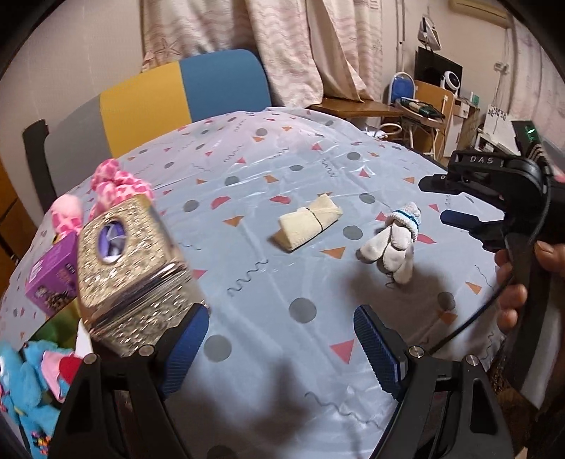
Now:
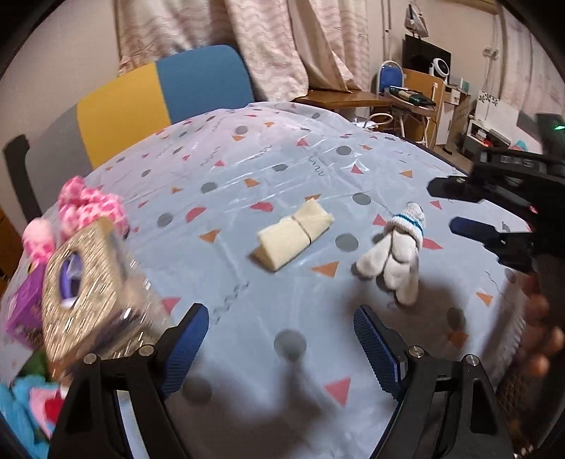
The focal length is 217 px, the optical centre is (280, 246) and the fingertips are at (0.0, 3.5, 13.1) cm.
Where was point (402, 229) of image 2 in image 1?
[400, 222]
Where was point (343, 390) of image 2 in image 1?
[347, 349]
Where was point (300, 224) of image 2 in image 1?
[314, 214]
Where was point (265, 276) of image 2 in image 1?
[282, 255]
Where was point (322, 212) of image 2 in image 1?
[332, 205]
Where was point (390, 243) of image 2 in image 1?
[389, 233]
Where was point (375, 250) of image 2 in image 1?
[376, 239]
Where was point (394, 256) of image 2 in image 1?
[392, 244]
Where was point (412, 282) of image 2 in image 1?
[408, 266]
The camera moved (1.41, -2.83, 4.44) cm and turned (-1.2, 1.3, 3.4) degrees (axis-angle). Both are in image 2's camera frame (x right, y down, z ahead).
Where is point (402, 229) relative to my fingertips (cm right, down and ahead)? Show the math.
In image 1: (400, 222)
Lens distortion: too large to triangulate
Depth by eye: about 22.8 cm
Right of the camera: about 14.4 cm
Down from the camera: about -2.0 cm
From the fingertips = (right, down, depth) - fingertips = (14.4, -2.0, 22.8) - (0.0, 3.5, 13.1) = (14.4, -5.5, 9.7) cm
Between the fingers? no
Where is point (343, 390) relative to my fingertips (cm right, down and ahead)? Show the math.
In image 1: (347, 349)
Lens distortion: too large to triangulate
Depth by eye: about 15.3 cm
Right of the camera: about 5.5 cm
Down from the camera: about 12.6 cm
From the fingertips = (right, down, depth) - fingertips = (5.5, 12.6, 15.3) - (0.0, 3.5, 13.1) = (5.5, 9.1, 2.2) cm
Between the fingers? no
